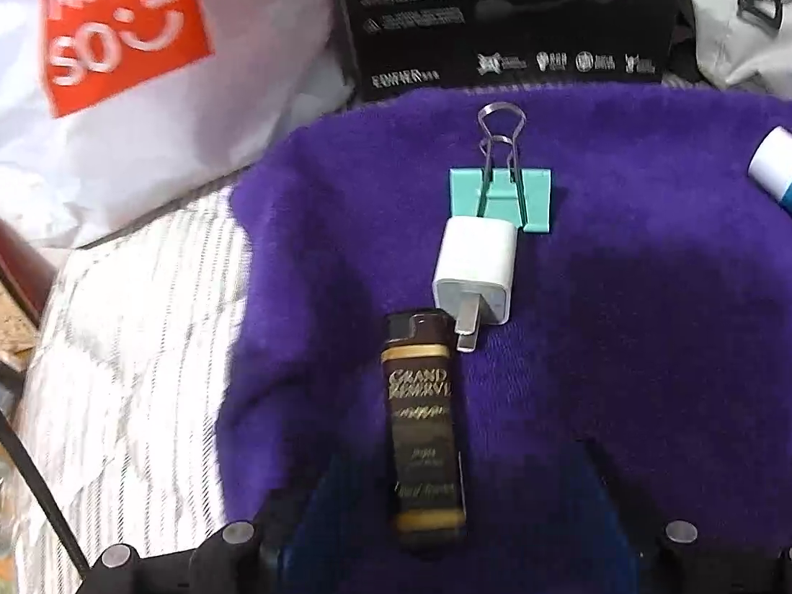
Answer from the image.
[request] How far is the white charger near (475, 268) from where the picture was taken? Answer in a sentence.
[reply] The white charger near (475, 268) sits 14.3 centimetres from the camera.
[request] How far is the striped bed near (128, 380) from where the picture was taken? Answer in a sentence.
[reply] The striped bed near (128, 380) sits 16.4 centimetres from the camera.
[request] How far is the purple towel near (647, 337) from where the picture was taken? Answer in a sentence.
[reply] The purple towel near (647, 337) sits 15.7 centimetres from the camera.
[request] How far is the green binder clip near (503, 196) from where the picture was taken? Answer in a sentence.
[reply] The green binder clip near (503, 196) sits 17.4 centimetres from the camera.
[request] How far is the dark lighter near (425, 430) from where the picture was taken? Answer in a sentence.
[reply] The dark lighter near (425, 430) sits 13.5 centimetres from the camera.
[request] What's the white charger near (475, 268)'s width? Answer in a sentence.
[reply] The real-world width of the white charger near (475, 268) is close to 2.6 centimetres.
